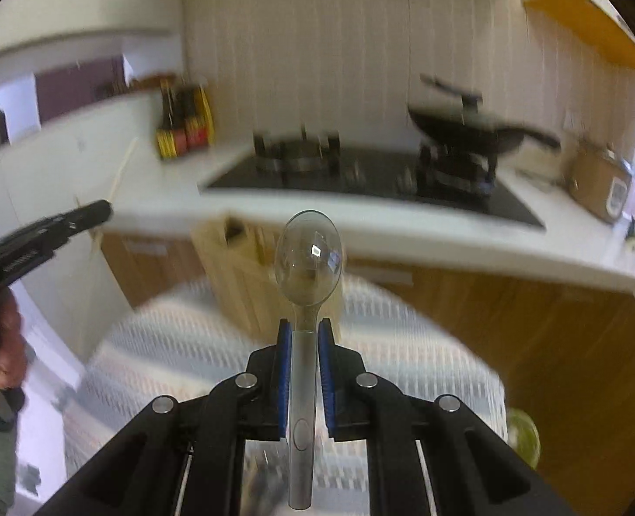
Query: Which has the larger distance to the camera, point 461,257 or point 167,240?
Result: point 167,240
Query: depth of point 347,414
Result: approx. 3 inches
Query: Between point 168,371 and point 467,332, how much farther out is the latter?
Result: approx. 8 inches
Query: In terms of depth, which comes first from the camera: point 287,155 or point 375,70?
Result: point 287,155
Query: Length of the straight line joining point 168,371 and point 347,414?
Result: approx. 13 inches
